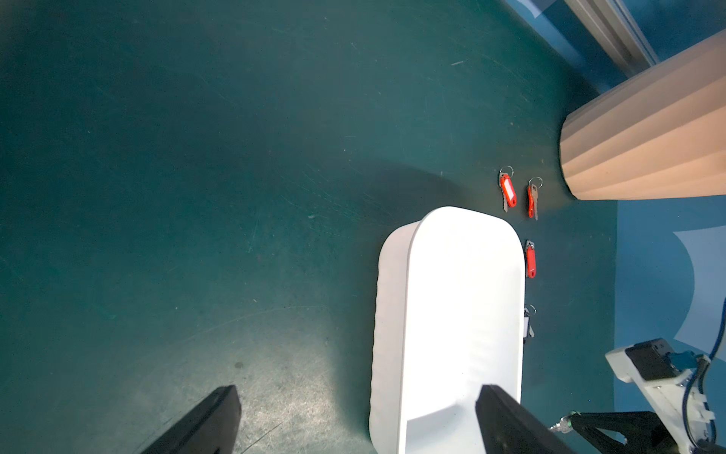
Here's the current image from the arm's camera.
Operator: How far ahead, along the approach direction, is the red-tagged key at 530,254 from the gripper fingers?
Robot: 27.1 cm
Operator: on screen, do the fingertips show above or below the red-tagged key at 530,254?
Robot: below
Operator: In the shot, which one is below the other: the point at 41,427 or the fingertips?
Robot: the point at 41,427
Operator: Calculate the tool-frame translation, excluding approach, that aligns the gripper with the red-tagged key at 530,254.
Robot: 26.2 cm right; 10.5 cm down
